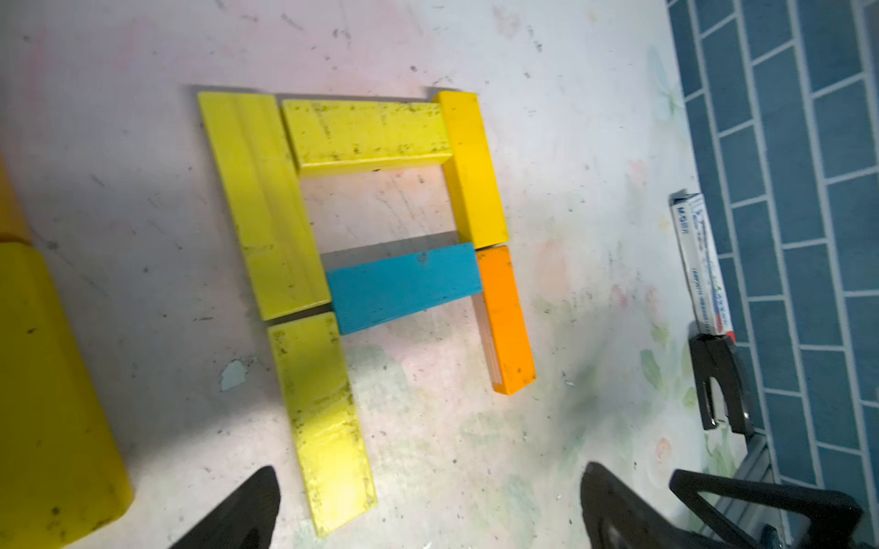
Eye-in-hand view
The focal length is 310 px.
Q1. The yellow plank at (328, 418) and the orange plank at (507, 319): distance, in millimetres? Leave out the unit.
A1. 118

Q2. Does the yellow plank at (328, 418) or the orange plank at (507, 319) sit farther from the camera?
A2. orange plank

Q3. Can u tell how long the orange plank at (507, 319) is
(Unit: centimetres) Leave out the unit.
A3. 8.7

